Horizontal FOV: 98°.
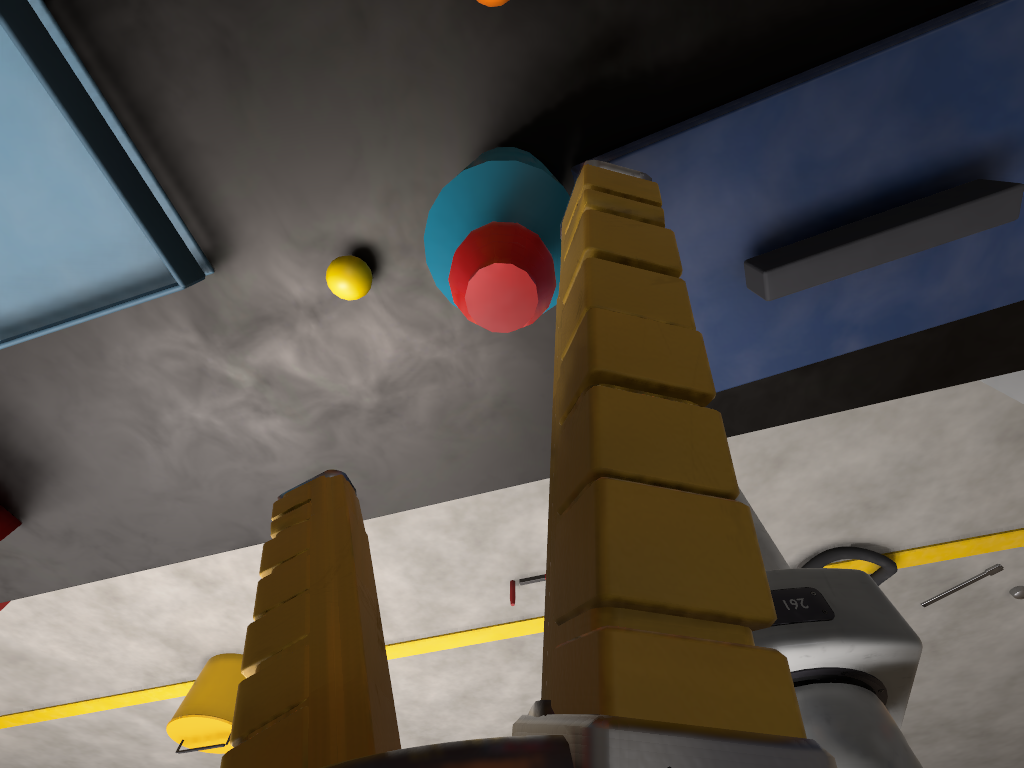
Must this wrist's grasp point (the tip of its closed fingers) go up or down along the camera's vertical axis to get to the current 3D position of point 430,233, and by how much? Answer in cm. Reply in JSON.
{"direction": "up", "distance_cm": 7.8}

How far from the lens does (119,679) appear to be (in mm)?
2147

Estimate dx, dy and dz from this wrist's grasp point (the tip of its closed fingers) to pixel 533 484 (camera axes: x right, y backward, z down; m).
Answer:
(0.070, -1.399, 0.329)

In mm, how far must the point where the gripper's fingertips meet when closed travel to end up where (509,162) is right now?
107

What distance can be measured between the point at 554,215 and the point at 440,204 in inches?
1.80

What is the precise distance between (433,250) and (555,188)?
0.180 feet

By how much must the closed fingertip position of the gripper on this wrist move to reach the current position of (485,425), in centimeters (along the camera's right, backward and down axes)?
(-2.8, -26.6, 2.1)

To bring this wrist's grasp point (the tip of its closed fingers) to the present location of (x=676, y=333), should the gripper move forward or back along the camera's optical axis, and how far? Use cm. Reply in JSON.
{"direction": "back", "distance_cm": 7.9}

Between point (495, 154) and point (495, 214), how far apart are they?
0.07 metres

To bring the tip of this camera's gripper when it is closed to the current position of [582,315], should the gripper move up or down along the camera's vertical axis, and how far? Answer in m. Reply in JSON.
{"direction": "up", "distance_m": 0.026}

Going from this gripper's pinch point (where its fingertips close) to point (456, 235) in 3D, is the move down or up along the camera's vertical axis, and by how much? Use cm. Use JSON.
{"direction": "up", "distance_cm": 7.4}

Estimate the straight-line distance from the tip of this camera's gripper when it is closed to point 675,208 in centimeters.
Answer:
17.9

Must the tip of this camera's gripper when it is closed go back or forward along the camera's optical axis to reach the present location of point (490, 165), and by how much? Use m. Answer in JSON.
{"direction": "forward", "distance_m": 0.032}

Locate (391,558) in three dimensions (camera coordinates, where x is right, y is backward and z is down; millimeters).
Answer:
(-465, -1725, 673)

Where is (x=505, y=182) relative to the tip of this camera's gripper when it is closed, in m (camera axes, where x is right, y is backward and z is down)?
(-0.007, -0.030, -0.093)

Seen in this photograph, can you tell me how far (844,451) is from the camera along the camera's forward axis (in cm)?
147.2

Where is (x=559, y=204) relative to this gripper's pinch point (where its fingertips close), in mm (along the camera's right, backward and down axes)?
(14, -36, -87)

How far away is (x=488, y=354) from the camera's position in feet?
1.22

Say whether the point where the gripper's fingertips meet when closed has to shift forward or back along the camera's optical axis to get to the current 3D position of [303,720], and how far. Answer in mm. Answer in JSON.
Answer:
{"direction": "back", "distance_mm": 64}

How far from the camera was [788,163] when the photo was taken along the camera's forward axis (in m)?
0.24
